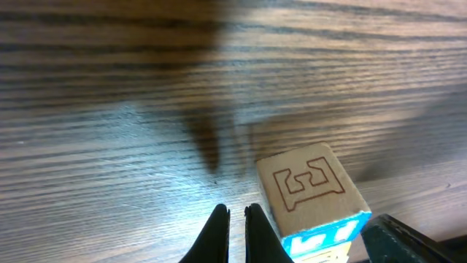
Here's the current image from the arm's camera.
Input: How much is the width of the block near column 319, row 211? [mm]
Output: 31
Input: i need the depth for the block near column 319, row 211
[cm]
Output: 7.8
